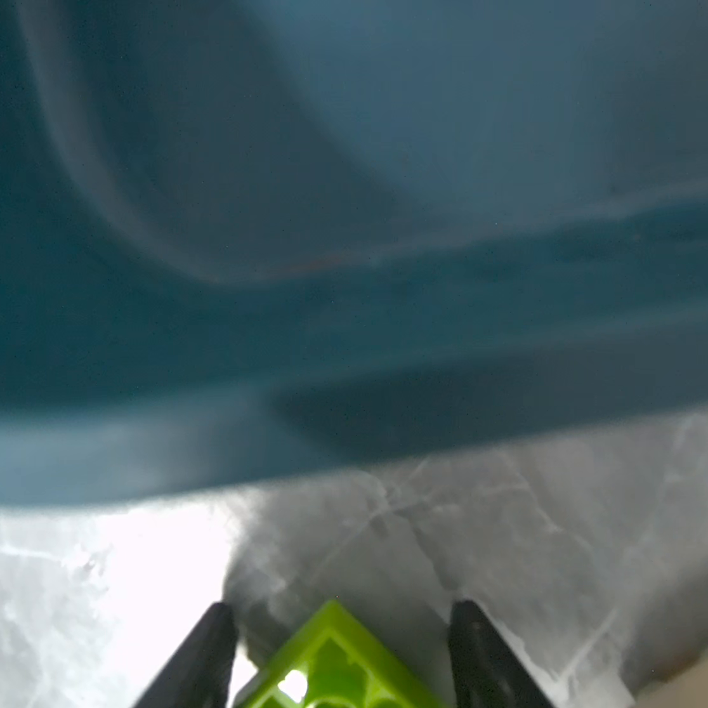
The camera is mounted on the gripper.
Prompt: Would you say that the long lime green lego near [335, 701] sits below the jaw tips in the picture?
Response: yes

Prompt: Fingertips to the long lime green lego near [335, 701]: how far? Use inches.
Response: 0.5 inches

